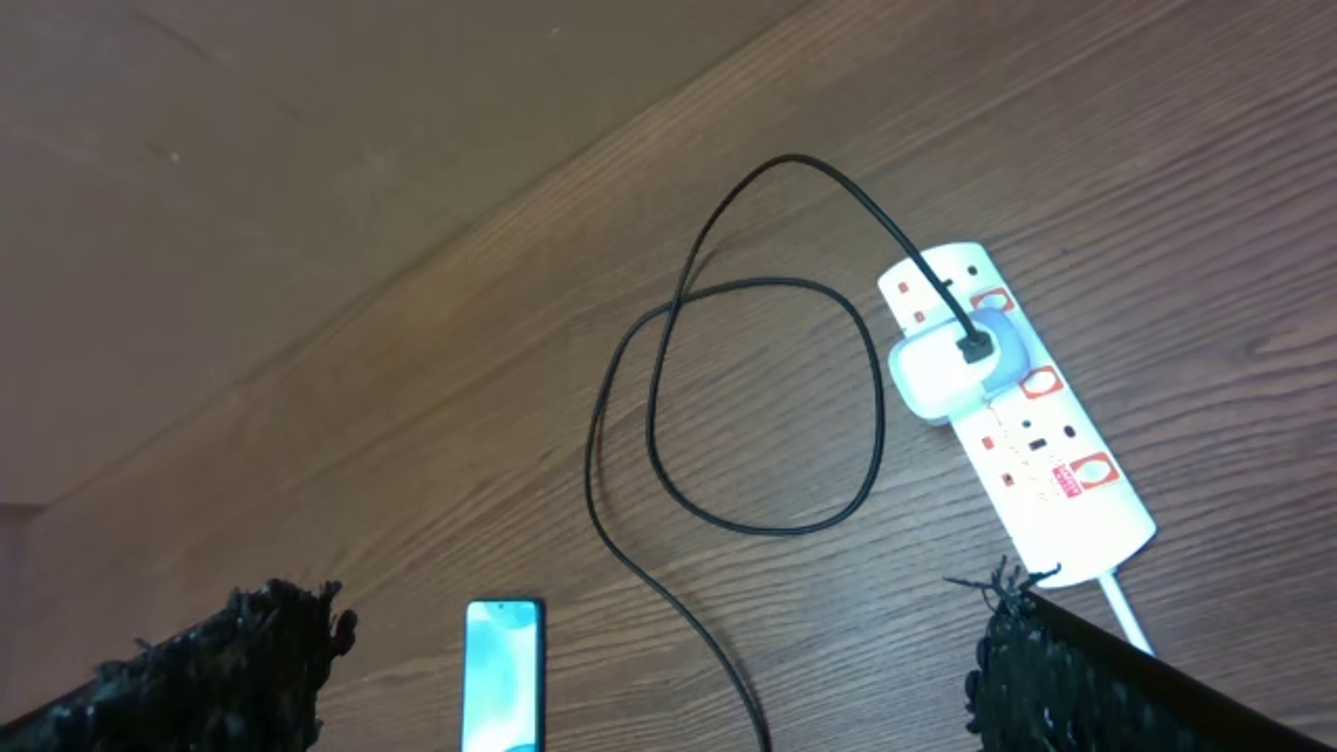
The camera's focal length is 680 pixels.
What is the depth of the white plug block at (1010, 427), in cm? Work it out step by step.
Actual span ≈ 20.7 cm
Opposite edges: (906, 261), (1102, 574)
Span in pixels = √((1102 − 906)² + (574 − 261)²) = 369 px
Depth = focal length × actual span / span in pixels = 680 × 20.7 / 369 = 38.1 cm
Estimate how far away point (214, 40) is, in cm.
45.8
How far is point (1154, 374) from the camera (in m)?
0.376
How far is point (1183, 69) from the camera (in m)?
0.406
